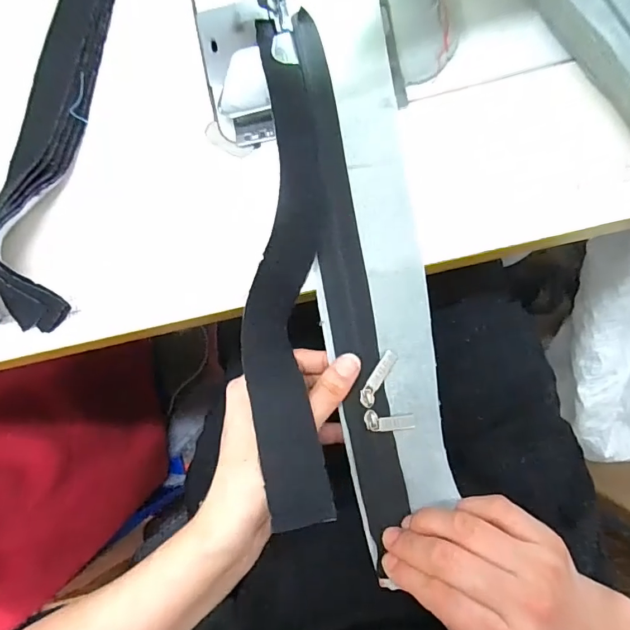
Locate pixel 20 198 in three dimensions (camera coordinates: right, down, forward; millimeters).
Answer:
(-213, -84, 325)

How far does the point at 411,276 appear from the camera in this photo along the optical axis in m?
0.32

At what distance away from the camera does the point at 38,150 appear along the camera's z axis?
0.34 m

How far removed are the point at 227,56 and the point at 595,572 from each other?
53.7 centimetres

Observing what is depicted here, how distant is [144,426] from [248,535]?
68.0cm

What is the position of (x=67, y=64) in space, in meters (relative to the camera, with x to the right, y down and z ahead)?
(-0.195, -0.197, 0.353)

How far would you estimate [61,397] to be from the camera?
67.3 cm

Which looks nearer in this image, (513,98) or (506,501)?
(506,501)

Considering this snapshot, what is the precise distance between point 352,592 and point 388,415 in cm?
12.5

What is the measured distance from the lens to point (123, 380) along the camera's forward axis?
816 millimetres

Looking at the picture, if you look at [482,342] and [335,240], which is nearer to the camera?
[335,240]

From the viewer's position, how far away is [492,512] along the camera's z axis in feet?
0.83

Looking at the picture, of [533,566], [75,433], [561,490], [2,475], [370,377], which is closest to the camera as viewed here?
[533,566]

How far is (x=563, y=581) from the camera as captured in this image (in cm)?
23.9

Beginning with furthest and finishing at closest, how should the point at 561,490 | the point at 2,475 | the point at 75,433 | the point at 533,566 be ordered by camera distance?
1. the point at 75,433
2. the point at 2,475
3. the point at 561,490
4. the point at 533,566

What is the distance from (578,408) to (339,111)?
0.53 meters

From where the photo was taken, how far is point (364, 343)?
1.014 feet

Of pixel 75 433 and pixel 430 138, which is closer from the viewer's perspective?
pixel 430 138

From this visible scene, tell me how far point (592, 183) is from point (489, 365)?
0.629 feet

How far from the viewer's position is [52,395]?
65.7cm

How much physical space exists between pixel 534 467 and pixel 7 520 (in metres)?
0.60

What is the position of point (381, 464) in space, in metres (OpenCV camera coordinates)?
(0.045, 0.100, 0.299)

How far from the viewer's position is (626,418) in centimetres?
65.8
